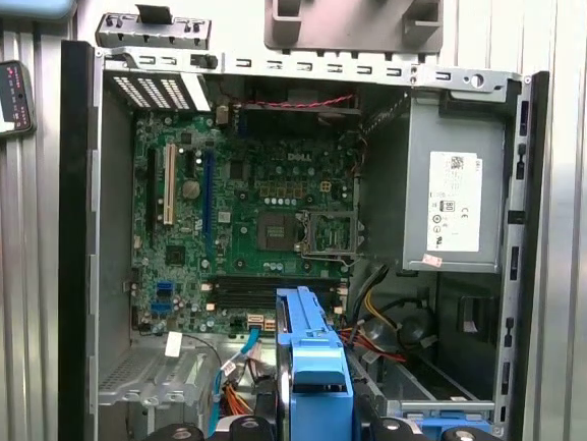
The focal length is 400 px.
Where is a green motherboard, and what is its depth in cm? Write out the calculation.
Location: (243, 216)
Endpoints: (133, 221), (356, 224)
Apparent span = sqrt((356 - 133)**2 + (224 - 221)**2) = 223 px
Real span ~ 24.4 cm
Depth = focal length * real span / apparent span = 400 * 24.4 / 223 = 43.8 cm
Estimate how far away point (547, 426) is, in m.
0.498
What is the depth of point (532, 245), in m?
0.307
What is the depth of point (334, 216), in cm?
44.2
